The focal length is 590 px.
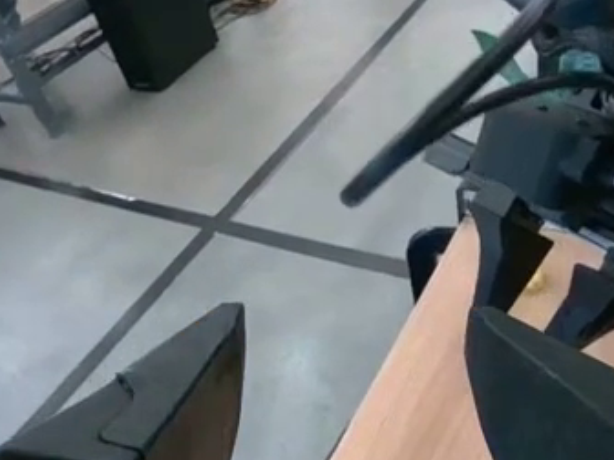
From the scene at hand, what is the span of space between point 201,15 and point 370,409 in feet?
11.151

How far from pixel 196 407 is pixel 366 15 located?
3.597 metres

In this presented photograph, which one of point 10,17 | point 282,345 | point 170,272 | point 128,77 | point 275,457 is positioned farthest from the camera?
point 128,77

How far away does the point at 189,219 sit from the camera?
2347mm

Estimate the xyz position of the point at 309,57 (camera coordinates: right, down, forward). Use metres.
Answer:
(0.015, -0.929, 3.187)

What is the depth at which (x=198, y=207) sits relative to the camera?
239.3cm

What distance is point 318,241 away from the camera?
2.057 metres

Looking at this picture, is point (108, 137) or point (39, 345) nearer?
point (39, 345)

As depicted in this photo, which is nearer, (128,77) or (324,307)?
(324,307)

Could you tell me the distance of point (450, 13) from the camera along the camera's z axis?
3181 mm

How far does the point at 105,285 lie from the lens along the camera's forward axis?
216.0cm

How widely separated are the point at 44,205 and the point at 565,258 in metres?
2.687

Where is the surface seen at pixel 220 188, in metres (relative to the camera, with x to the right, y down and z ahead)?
(-0.357, -0.169, 2.448)

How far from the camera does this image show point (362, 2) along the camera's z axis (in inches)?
140.69

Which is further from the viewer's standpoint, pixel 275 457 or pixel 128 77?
pixel 128 77

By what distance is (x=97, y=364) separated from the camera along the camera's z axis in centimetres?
186.7

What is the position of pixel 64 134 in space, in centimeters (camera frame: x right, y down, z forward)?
(-131.3, -52.0, 321.5)

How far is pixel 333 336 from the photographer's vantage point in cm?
172.8

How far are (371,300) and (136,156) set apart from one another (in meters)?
1.566

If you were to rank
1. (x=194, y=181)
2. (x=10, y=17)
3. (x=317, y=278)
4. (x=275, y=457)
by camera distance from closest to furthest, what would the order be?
1. (x=275, y=457)
2. (x=317, y=278)
3. (x=194, y=181)
4. (x=10, y=17)

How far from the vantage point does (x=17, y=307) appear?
7.163 feet

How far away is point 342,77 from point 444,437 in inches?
107.99

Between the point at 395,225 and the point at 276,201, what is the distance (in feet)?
1.649
